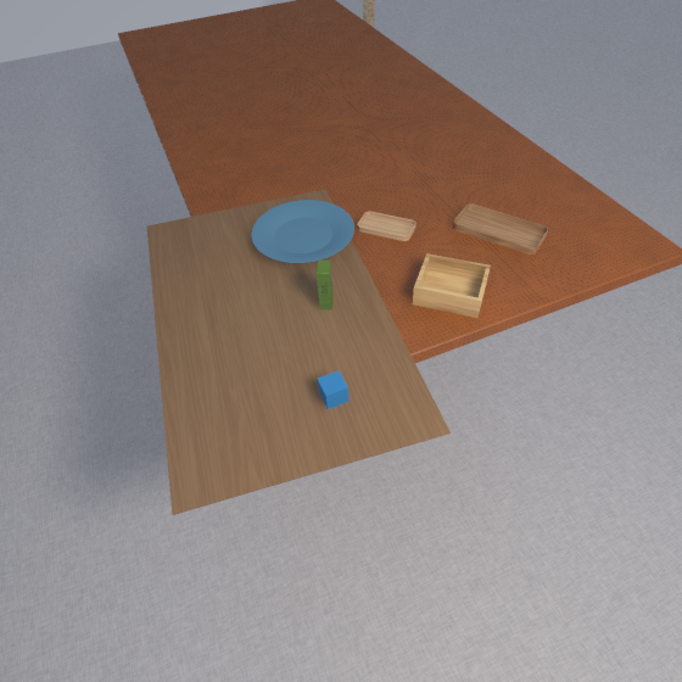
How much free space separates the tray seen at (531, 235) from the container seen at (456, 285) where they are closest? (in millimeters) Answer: 110 mm
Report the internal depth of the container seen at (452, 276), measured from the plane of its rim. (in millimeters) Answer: 33 mm
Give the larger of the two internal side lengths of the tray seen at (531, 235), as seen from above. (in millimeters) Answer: 165 mm
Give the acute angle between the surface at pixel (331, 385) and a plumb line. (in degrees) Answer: 89°
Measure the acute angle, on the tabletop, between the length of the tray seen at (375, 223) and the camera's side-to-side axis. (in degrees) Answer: 23°
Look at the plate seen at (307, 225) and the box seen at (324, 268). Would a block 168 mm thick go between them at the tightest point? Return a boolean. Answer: false
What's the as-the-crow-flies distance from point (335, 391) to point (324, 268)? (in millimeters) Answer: 216 mm
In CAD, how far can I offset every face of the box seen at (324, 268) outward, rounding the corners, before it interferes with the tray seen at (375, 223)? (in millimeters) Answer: 192 mm
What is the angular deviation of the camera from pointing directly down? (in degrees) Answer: 42°
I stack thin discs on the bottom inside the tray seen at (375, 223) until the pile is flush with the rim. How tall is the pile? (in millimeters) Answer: 8 mm
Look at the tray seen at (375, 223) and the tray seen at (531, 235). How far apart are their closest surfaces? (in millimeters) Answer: 74 mm
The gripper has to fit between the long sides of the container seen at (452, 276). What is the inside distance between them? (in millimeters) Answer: 80 mm
